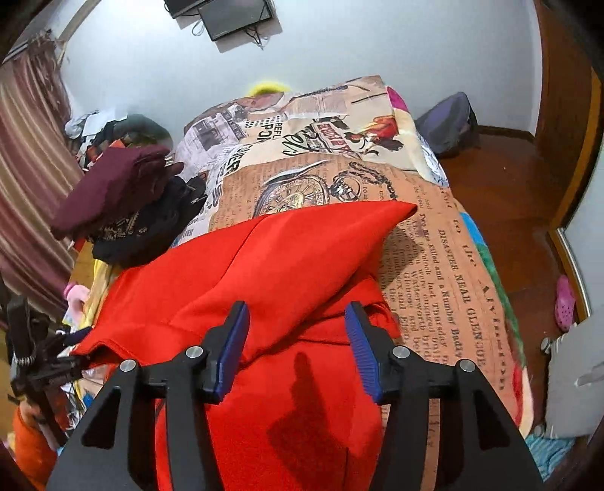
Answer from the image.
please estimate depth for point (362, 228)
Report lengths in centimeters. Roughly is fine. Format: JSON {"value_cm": 18}
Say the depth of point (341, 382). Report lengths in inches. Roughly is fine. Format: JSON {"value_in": 5}
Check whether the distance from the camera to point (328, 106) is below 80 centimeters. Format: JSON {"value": true}
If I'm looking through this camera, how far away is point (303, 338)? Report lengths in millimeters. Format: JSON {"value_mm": 170}
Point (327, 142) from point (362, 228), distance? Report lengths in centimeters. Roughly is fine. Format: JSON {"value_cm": 39}
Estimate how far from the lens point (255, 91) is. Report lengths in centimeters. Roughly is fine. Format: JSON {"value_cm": 119}
